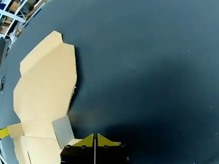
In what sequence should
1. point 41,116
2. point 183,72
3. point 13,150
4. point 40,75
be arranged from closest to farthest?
point 183,72, point 41,116, point 40,75, point 13,150

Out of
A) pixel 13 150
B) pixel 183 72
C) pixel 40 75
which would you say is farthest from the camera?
pixel 13 150

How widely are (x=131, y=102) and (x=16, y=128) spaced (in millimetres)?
293

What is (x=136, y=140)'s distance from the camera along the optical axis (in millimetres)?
106

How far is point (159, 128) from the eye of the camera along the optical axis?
3.95 inches

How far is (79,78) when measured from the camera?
6.07 inches

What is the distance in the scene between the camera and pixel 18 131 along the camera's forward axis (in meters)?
0.191

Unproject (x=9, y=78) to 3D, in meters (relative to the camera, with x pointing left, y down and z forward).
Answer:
(0.431, -0.036, 0.323)

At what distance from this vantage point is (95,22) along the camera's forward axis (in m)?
0.164

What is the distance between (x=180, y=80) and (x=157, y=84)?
2.8cm

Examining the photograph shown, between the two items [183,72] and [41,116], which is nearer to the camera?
[183,72]

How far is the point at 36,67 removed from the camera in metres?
0.212

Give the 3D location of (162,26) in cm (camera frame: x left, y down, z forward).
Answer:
(-7.2, -7.6, 12.0)

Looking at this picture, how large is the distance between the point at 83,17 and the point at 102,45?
8.9 cm

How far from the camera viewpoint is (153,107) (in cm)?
10.8

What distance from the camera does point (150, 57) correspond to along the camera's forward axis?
12.0 centimetres

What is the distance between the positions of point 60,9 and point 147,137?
1.134 feet

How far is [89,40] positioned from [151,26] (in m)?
0.096

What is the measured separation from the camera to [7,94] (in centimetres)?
31.0

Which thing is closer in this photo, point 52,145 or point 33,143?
point 52,145

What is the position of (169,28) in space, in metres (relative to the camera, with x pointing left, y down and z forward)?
(-0.081, -0.073, 0.116)

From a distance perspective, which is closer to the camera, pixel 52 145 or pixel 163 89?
pixel 163 89

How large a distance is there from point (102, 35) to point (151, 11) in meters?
0.086
